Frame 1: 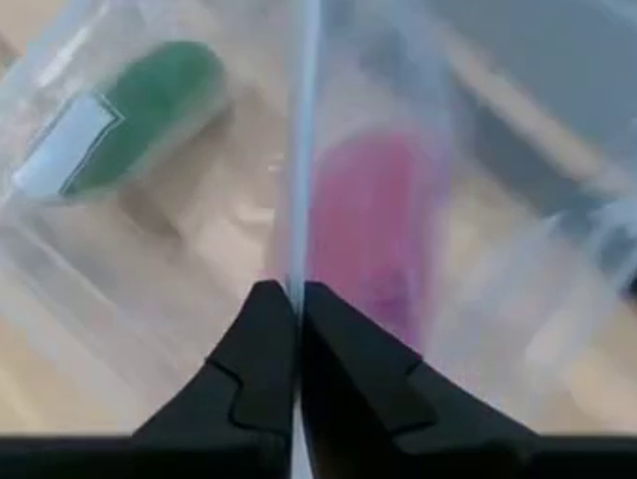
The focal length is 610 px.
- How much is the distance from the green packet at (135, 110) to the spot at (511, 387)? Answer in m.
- Roughly 0.249 meters
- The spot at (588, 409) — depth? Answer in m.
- Roughly 0.318 meters
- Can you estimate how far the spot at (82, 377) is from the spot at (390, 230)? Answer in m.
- Roughly 0.183 meters
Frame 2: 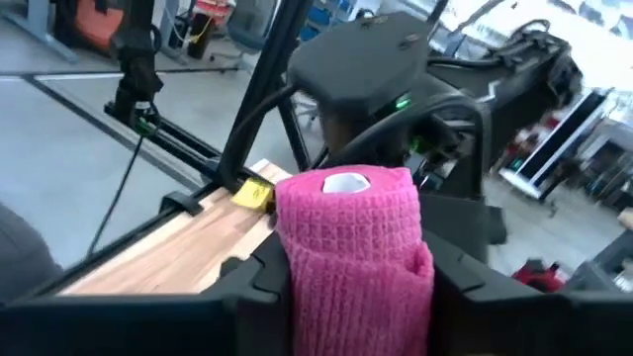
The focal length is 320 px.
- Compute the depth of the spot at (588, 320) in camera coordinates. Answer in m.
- Roughly 0.035 meters
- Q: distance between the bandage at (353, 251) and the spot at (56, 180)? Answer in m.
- Roughly 1.791 meters
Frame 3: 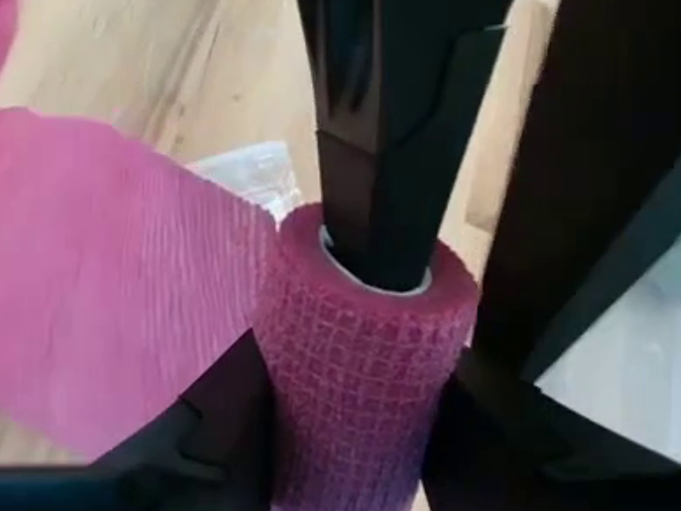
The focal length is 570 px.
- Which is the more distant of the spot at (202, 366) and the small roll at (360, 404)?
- The spot at (202, 366)
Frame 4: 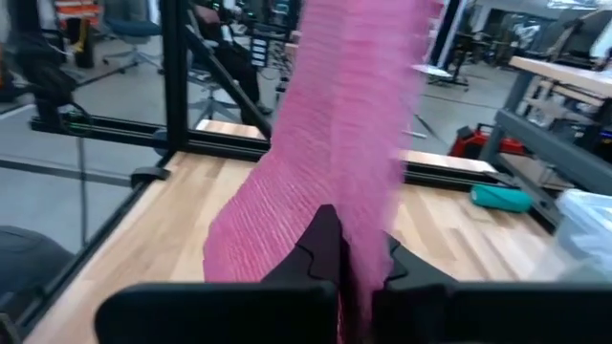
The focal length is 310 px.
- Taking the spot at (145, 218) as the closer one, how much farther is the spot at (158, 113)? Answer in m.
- Roughly 2.266 meters
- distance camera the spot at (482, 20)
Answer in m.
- Roughly 4.645 meters
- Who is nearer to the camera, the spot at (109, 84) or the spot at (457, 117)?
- The spot at (109, 84)
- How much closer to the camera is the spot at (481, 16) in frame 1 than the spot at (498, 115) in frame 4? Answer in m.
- 1.514 meters
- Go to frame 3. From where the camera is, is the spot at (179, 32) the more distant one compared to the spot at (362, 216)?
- Yes
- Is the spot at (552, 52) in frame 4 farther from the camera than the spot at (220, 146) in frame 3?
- Yes
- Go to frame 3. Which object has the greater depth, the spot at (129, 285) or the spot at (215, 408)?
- The spot at (129, 285)
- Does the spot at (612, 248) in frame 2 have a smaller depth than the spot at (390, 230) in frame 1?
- No
